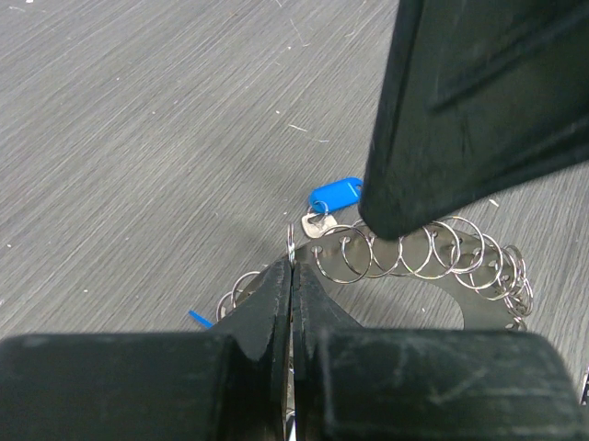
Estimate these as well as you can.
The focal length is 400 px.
Question: How far is point (158, 281) from where the picture was taken?
Answer: 10.7 inches

Question: If you measured from the camera, would point (297, 107) or point (7, 331) be closer?
Answer: point (7, 331)

Question: Depth to point (421, 96), please.
Answer: 3.1 inches

